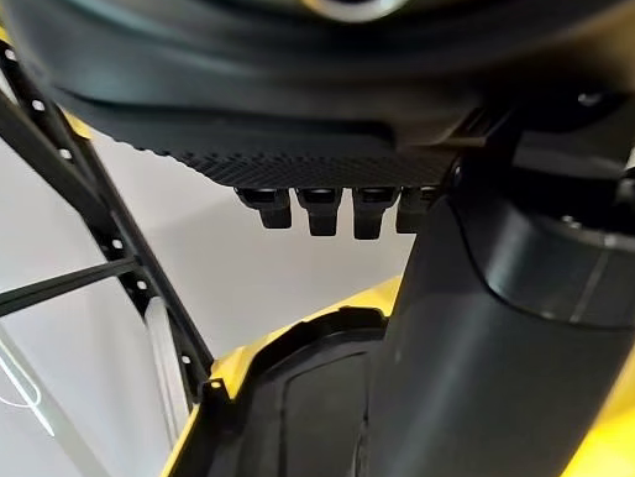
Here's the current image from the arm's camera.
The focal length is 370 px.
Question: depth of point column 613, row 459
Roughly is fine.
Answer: 13 cm from the camera.

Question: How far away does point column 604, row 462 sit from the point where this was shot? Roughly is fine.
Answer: Close to 13 cm.

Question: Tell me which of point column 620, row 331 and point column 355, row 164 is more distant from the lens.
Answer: Farther: point column 355, row 164

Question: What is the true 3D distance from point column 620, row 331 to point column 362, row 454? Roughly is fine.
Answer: About 6 cm apart.

